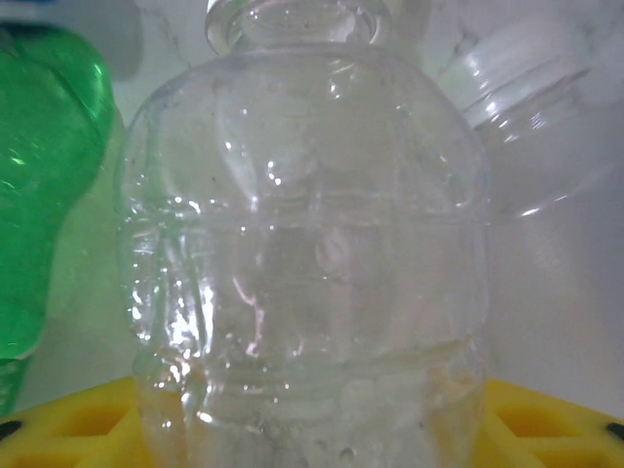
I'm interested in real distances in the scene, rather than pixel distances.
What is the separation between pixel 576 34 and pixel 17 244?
18.1cm

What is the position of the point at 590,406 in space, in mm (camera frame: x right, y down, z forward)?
(96, 58, 130)

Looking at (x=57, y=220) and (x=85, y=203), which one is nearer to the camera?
(x=57, y=220)

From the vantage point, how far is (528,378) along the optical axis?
128 millimetres

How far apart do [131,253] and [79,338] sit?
0.029 metres

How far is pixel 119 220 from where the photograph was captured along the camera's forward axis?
0.111 m

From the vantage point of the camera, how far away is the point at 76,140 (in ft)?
0.271

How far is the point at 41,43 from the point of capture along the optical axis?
3.01 inches

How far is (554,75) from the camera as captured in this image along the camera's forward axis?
0.134 metres

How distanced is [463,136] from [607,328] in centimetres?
8.4

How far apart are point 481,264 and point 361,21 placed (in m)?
0.088

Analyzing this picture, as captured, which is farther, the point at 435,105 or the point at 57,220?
the point at 435,105

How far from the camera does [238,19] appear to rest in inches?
4.63

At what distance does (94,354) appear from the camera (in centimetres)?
10.9

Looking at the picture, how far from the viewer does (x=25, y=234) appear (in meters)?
0.079

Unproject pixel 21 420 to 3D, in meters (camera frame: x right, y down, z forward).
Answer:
(-0.049, 0.031, 0.064)

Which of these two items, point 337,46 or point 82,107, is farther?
point 337,46
